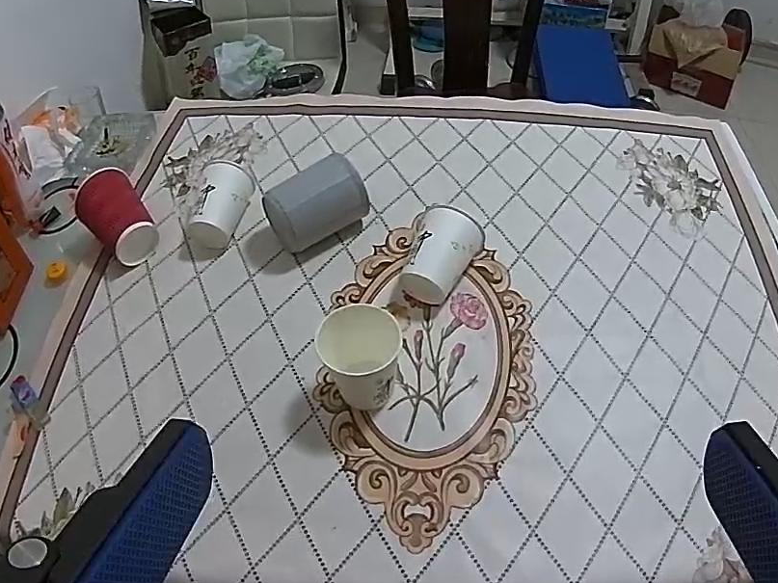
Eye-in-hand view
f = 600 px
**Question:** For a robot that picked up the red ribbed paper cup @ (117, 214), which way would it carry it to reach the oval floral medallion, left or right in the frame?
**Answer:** right

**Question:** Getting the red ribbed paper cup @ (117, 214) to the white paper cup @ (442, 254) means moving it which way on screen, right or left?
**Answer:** right

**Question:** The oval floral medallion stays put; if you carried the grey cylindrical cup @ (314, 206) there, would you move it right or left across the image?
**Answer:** right

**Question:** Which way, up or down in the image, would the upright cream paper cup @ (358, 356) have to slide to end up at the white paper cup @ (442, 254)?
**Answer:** up

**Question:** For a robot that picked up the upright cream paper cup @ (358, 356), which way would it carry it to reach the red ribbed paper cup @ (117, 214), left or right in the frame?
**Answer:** left

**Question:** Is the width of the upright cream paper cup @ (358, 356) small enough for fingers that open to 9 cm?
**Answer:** Yes.

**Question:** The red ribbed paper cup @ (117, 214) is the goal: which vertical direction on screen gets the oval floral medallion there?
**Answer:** up

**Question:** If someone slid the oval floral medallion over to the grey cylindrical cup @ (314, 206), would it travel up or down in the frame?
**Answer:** up

